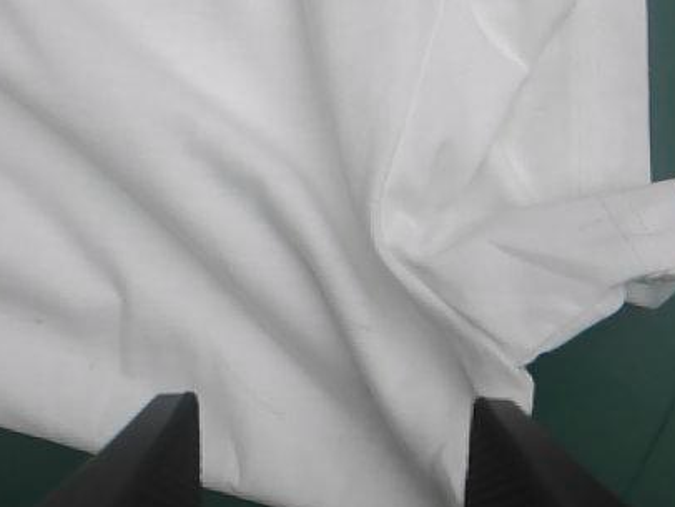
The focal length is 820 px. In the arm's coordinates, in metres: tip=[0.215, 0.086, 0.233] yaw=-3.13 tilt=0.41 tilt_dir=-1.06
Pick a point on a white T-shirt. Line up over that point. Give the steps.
White T-shirt: pixel (286, 148)
Spot straight below the gripper: (407, 351)
Error right in the image ≈ -0.043 m
Error up in the image ≈ 0.061 m
Image right, in the arm's axes = (cos(yaw), sin(yaw)) = (cos(-3.13), sin(-3.13)) = (-1.000, -0.012)
Image up, in the arm's axes = (-sin(yaw), cos(yaw)) = (0.012, -1.000)
Move = error right × image right + error up × image up = -0.043 × (-1.000, -0.012) + 0.061 × (0.012, -1.000) = (0.044, -0.060) m
Target = tip + move = (0.215, 0.086) + (0.044, -0.060) = (0.259, 0.026) m
Length of the move = √(0.044² + (-0.060)²) = 0.074 m
Lined up before the move (within 0.02 m)? 0.074 ≥ 0.02, so no
